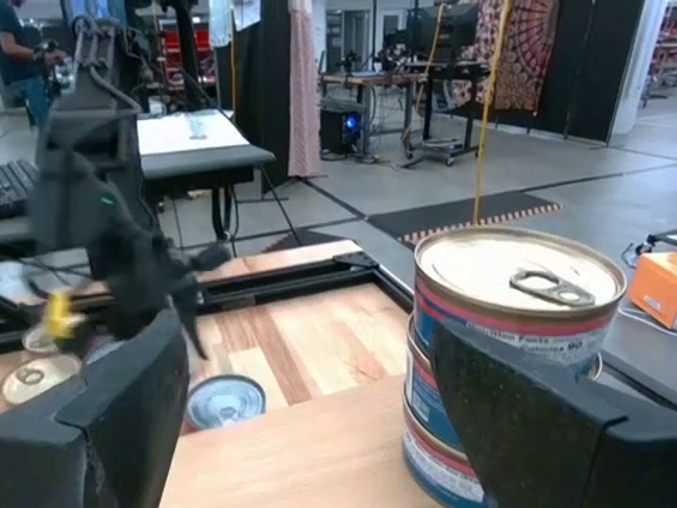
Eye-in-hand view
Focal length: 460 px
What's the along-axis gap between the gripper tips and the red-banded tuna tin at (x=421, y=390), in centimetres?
roughly 8.2 centimetres
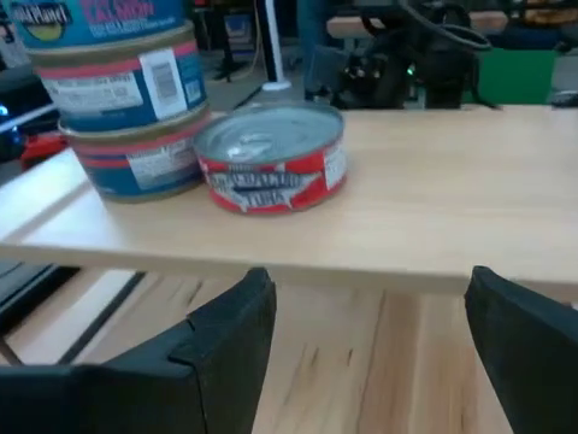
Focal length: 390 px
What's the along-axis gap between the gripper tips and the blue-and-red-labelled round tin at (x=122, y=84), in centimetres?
roughly 9.6 centimetres
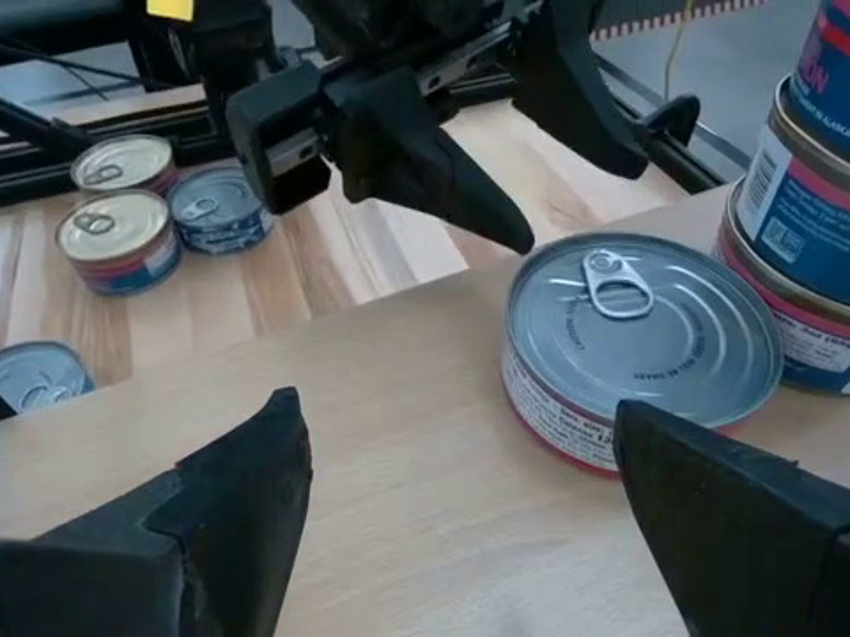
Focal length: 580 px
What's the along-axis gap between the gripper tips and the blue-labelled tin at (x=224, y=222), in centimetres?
roughly 37.0 centimetres
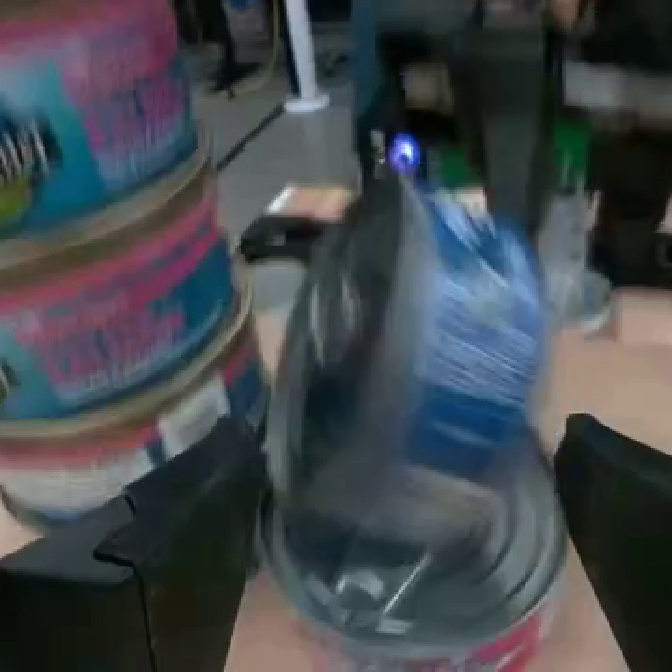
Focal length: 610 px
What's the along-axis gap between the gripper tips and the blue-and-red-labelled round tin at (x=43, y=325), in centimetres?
roughly 1.2 centimetres
